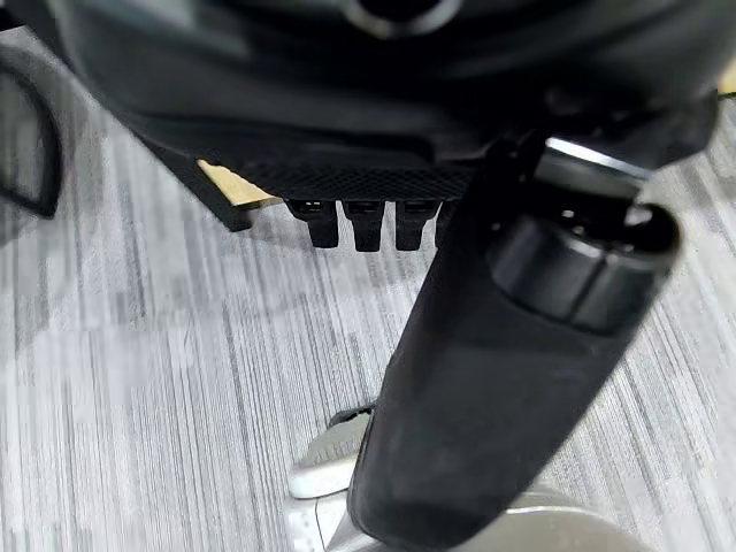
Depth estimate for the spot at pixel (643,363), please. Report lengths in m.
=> 0.645 m
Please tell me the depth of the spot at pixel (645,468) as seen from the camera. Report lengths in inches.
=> 23.8 in
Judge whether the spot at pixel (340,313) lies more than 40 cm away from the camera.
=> yes
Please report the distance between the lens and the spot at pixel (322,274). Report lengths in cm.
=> 68.0 cm
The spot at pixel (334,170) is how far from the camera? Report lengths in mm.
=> 72 mm
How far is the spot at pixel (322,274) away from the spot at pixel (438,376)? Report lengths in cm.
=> 62.9 cm
